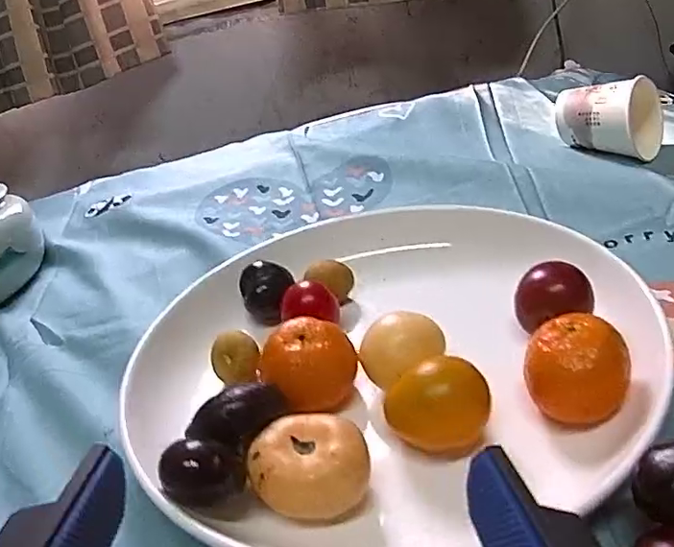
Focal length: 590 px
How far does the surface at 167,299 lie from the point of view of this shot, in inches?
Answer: 15.3 inches
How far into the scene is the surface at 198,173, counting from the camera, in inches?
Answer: 23.0 inches
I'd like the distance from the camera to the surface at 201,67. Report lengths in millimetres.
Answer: 1026 millimetres
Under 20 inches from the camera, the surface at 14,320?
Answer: yes
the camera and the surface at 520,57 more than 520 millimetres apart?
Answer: yes
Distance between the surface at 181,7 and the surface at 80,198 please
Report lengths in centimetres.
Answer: 54.1 centimetres
